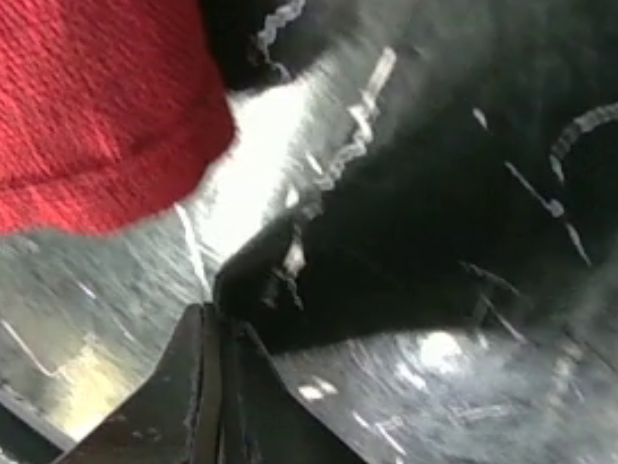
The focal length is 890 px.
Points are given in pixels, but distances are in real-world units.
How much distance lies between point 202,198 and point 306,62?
34 mm

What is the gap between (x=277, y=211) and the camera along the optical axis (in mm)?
125

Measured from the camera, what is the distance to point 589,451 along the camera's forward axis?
0.123 metres

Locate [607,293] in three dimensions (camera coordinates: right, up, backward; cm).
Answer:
(3.4, -0.7, -10.4)

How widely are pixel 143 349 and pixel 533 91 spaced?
0.104 m

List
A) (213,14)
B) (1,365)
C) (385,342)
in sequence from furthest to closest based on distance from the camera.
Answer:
1. (1,365)
2. (385,342)
3. (213,14)

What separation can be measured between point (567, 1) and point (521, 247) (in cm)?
3.2

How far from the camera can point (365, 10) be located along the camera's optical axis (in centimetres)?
9.6

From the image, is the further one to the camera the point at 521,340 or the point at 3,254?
the point at 3,254

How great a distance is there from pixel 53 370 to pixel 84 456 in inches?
4.88

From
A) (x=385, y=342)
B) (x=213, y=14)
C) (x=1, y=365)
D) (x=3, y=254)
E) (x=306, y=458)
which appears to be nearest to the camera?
(x=306, y=458)

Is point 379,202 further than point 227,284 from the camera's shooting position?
No

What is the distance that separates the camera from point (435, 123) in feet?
0.331

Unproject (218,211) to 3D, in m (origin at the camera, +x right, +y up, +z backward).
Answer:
(-0.014, 0.003, -0.131)

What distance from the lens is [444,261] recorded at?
0.114 meters

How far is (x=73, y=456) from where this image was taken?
0.086m

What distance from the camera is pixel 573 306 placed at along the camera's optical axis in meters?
0.108

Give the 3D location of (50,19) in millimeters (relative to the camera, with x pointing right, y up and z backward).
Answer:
(-26, 21, -85)

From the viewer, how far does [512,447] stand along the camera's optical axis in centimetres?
13.1

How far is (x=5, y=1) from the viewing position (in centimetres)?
8.6

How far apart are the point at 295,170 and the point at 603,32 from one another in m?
0.045

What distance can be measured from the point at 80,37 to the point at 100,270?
0.264ft
